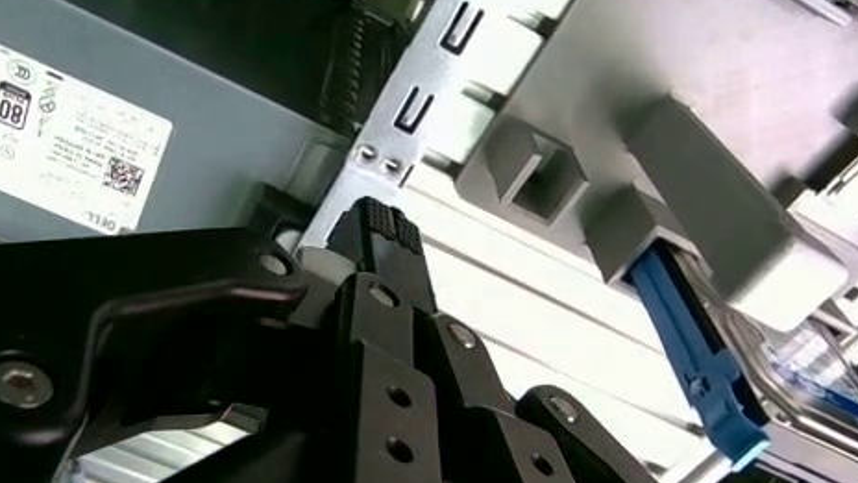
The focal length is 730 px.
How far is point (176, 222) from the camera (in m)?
0.216
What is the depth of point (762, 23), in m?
0.319
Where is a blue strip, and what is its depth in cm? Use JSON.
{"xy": [707, 372], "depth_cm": 27.6}
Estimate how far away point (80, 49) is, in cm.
18.9
